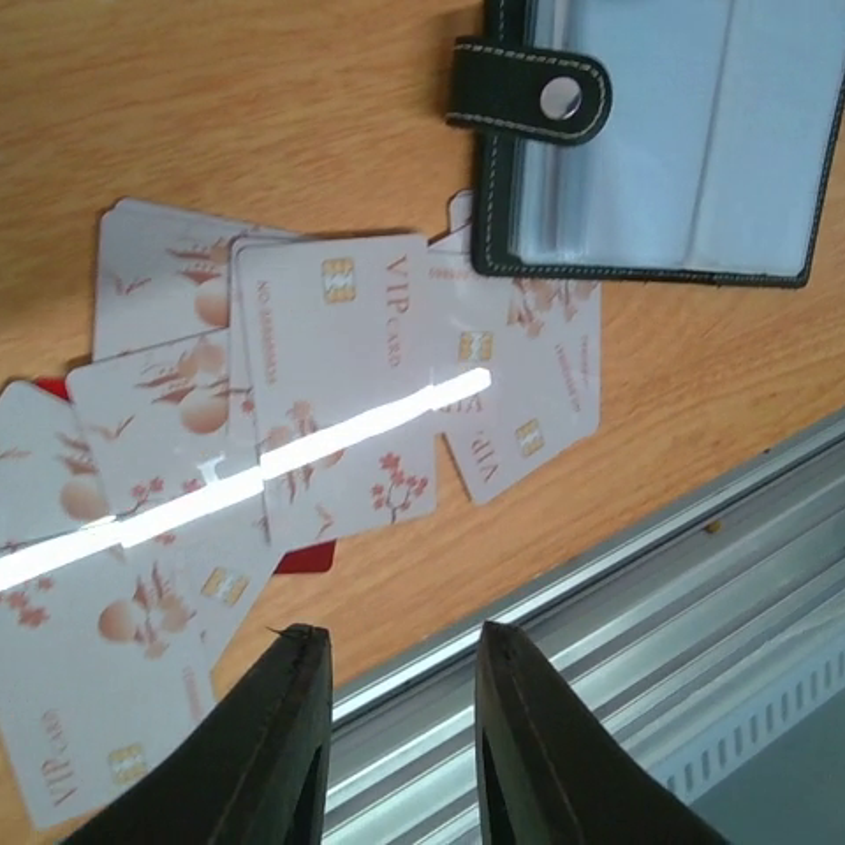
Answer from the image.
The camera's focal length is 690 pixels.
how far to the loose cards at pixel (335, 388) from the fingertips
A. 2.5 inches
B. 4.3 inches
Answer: B.
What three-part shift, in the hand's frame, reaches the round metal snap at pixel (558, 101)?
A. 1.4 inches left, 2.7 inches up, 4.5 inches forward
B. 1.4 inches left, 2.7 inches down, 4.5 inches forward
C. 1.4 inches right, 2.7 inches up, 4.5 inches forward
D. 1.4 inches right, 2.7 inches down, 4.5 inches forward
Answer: C.
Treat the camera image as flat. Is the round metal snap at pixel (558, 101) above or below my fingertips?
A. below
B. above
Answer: B.
